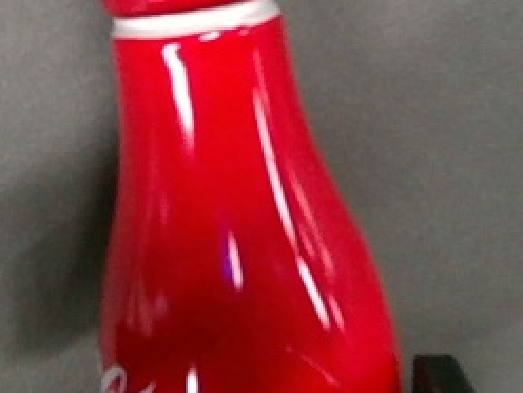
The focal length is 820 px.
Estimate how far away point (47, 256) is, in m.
0.16
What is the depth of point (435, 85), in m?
0.16
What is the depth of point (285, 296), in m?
0.12
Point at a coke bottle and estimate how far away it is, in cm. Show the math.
Position in the image: (245, 332)
Edge pixels: (110, 255), (358, 235)
Size in the image = √((358 - 110)² + (255 - 235)²) = 249 px
Physical size ≈ 4.1 cm
Depth = focal length · physical size / size in the image = 820 · 4.1 / 249 = 13.5 cm
